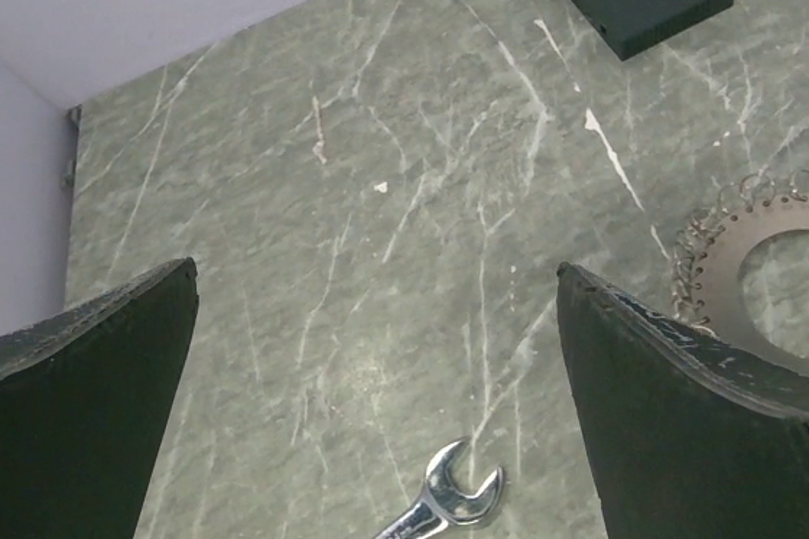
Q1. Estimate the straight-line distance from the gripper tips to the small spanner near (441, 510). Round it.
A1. 12 inches

